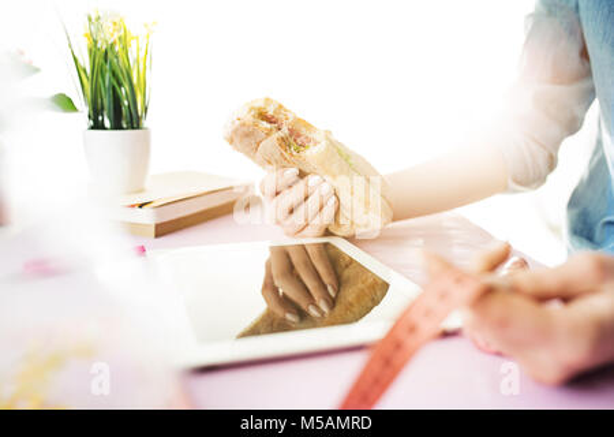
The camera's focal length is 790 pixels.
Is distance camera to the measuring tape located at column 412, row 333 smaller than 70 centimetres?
yes
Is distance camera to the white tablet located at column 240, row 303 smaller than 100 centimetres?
yes
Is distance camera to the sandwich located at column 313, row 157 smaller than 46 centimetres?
no
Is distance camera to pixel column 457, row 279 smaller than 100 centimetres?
yes
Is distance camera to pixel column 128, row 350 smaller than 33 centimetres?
no
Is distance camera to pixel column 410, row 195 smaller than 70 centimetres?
no
